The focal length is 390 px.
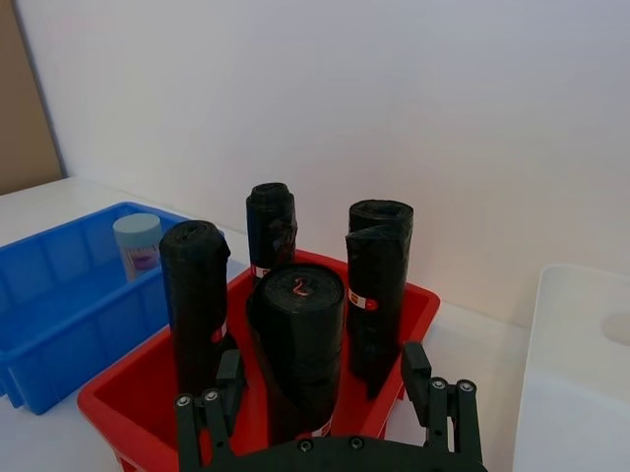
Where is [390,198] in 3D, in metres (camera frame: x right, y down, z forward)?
(0.087, -0.044, 0.442)

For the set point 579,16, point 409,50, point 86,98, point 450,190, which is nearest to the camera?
point 579,16

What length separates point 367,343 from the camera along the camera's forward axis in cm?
31.9

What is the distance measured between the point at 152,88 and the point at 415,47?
0.396m

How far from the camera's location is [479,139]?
1.206 ft

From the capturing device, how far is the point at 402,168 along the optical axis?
42.0 centimetres

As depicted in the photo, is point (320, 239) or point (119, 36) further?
point (119, 36)

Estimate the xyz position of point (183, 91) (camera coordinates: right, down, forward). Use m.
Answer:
(-0.182, -0.203, 0.541)

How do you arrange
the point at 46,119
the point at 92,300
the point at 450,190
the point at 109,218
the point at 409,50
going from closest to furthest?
1. the point at 409,50
2. the point at 450,190
3. the point at 92,300
4. the point at 109,218
5. the point at 46,119

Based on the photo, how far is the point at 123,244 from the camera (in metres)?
0.421

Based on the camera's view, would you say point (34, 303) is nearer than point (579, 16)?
No

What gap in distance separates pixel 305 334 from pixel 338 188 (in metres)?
0.307

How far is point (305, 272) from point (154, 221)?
11.34 inches

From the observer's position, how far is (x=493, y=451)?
291 millimetres

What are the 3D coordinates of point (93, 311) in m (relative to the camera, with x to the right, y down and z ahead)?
(-0.183, 0.062, 0.320)

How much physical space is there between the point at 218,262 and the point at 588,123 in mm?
317

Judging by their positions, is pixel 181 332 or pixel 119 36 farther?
pixel 119 36

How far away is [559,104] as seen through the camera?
1.064ft

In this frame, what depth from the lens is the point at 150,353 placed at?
282 mm

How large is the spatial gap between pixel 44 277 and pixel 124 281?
83 mm

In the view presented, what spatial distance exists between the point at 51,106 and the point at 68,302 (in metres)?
0.487

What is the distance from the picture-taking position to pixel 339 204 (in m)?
0.481

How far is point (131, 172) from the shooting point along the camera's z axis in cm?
68.4
